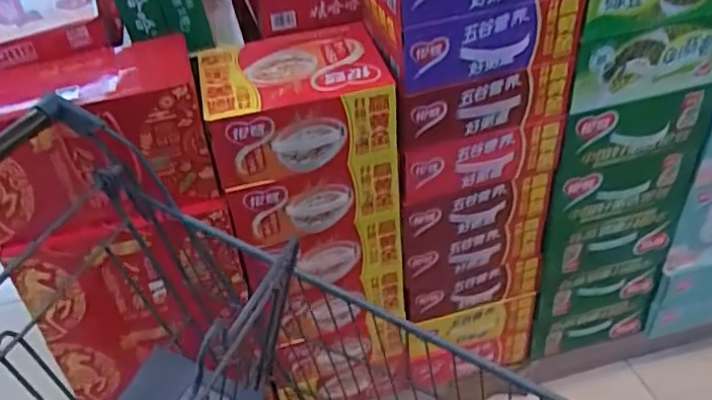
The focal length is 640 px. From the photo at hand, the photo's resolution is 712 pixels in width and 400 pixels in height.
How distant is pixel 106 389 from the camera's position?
110.3 centimetres

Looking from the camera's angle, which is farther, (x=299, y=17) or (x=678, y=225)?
(x=678, y=225)

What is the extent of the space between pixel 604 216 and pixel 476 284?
0.267 m

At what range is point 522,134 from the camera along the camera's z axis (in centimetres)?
105.7

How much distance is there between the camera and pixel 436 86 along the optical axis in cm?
95.6

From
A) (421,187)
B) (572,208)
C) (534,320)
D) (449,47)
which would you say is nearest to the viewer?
(449,47)

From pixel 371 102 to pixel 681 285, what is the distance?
2.937ft

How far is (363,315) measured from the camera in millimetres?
1171

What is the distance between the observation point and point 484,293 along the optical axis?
126.9 cm

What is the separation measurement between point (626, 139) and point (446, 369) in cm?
58.6

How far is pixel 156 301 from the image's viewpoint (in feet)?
3.363

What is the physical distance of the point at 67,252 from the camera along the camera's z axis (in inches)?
36.52

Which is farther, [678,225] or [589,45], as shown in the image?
[678,225]

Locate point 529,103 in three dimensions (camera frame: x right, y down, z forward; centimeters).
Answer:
(27.2, -15.2, 103.0)

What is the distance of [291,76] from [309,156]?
0.396 feet

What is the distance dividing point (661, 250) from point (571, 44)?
566mm

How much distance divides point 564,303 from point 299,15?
79.9 centimetres

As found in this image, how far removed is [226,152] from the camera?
90.8 cm

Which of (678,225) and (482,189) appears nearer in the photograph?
(482,189)

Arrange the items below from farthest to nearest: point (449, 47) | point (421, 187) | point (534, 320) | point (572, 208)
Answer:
point (534, 320) > point (572, 208) > point (421, 187) > point (449, 47)

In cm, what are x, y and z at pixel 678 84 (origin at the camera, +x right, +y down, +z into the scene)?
(53.7, -19.3, 110.6)

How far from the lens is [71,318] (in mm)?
995

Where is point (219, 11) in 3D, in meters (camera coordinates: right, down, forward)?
(-0.242, -0.334, 1.124)
